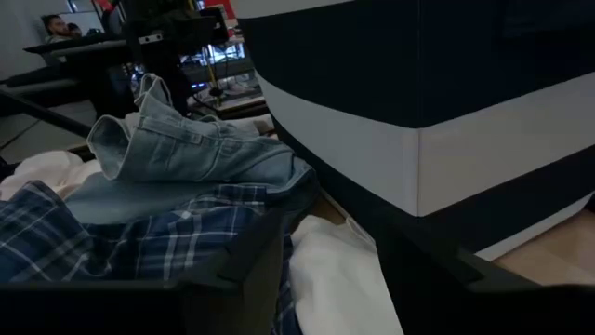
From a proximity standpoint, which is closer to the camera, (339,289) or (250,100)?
(339,289)

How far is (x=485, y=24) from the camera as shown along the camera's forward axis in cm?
14.0

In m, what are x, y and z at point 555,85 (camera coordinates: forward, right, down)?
(0.183, 0.157, -0.051)

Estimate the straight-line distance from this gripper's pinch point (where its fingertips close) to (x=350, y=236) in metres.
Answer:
0.185

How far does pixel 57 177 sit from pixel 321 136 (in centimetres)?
55.1

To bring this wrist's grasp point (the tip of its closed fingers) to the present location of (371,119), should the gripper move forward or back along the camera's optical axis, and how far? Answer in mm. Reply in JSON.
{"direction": "forward", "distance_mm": 74}

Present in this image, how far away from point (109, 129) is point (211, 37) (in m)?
0.223

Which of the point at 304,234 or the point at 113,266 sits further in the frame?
the point at 304,234

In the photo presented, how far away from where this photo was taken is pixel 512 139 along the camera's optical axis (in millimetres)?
192

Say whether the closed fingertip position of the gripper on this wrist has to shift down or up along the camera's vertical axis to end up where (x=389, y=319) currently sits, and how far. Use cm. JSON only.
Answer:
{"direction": "down", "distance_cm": 7.4}

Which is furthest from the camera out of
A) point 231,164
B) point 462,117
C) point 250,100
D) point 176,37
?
point 250,100

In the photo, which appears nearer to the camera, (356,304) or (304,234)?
(356,304)

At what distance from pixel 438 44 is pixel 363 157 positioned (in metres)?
0.092

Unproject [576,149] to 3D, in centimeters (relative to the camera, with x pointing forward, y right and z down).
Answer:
(23.2, 21.5, -1.5)

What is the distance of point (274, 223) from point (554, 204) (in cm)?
28.9

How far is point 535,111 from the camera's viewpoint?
0.188 metres

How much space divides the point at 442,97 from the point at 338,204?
7.72 inches

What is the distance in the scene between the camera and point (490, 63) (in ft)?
0.504

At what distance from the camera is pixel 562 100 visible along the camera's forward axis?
7.64 inches

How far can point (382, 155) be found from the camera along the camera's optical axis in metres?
0.191

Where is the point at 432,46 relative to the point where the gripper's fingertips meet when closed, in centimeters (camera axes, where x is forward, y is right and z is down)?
(2.7, 5.0, -7.4)

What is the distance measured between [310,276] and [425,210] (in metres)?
0.101

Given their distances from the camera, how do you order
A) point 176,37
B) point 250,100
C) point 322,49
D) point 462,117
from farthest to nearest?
point 250,100
point 176,37
point 322,49
point 462,117

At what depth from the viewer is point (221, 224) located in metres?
0.224

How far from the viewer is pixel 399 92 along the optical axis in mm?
153

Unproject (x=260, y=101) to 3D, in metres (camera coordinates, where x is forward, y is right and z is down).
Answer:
(0.839, -0.106, -0.186)

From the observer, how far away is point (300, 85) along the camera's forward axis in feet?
0.825
